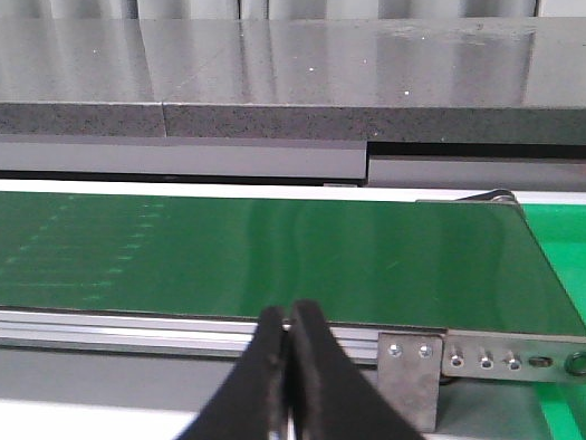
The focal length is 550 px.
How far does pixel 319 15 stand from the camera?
1.171m

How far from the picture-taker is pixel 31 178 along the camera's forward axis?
0.653m

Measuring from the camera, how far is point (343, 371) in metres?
0.086

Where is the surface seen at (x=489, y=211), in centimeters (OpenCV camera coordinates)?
(14.4, -0.6, 40.6)

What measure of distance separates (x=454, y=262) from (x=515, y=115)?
0.867ft

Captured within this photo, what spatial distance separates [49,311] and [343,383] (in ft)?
0.896

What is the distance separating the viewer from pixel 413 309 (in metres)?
0.307

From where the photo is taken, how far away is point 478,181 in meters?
0.604

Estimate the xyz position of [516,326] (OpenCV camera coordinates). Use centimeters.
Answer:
(11.7, 5.5, 29.4)

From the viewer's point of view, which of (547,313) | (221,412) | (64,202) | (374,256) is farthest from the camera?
(64,202)

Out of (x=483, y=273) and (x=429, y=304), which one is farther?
(x=483, y=273)

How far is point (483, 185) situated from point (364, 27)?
51.9 centimetres

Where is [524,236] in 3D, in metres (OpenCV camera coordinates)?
(0.155, 0.011, 0.376)

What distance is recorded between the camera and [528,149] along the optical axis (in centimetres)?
58.5

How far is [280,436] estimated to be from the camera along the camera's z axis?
71 mm

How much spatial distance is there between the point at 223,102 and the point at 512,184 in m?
0.325

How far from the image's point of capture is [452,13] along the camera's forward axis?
3.610 ft

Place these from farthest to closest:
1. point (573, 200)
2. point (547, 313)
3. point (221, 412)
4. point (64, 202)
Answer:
1. point (573, 200)
2. point (64, 202)
3. point (547, 313)
4. point (221, 412)

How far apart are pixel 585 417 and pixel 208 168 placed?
434 millimetres

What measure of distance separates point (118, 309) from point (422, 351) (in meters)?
0.168

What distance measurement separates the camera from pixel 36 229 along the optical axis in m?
0.393

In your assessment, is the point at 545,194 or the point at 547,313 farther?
the point at 545,194
